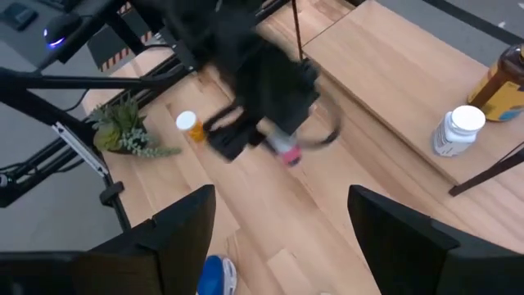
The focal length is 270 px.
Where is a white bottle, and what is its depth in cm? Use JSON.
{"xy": [463, 122], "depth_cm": 35.8}
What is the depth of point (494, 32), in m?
1.435
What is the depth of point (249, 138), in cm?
35.6
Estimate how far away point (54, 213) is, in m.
1.572
